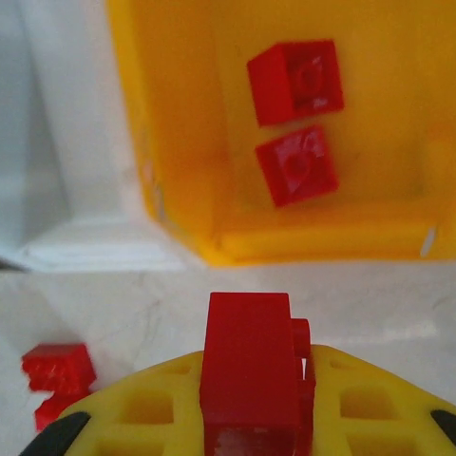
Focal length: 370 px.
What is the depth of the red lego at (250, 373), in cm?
7.6
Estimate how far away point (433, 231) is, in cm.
14.9
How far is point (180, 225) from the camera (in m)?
0.153
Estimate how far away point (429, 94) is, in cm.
16.6
